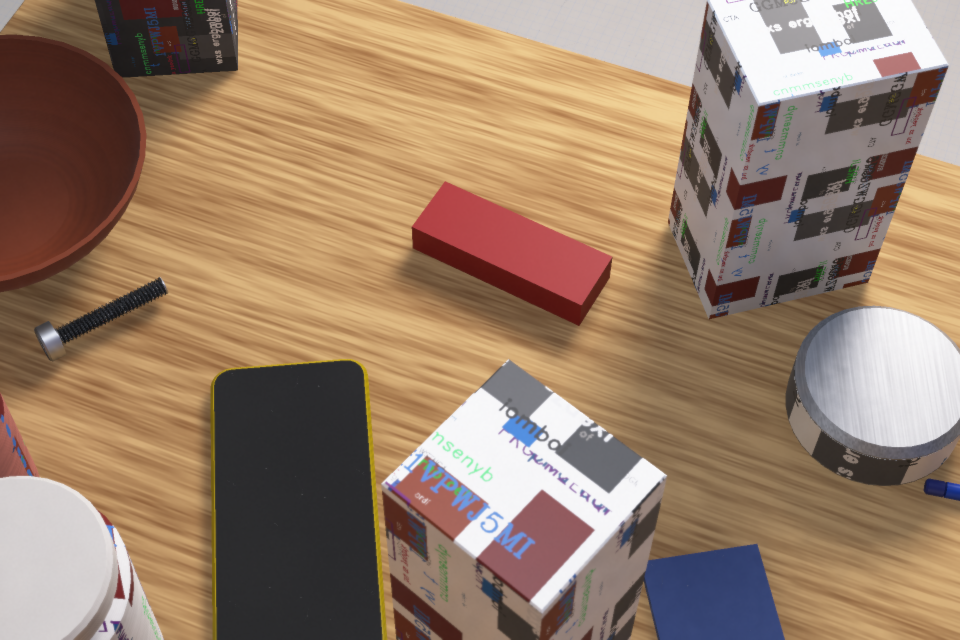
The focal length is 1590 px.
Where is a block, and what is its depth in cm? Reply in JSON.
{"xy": [512, 252], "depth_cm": 80.8}
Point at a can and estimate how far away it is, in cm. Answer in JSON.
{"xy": [876, 395], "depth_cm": 74.4}
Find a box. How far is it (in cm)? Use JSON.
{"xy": [798, 144], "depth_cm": 70.2}
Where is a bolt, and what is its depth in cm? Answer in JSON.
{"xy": [96, 318], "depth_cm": 79.2}
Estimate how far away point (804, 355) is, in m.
0.757
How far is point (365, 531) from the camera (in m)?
0.733
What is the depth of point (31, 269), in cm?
76.3
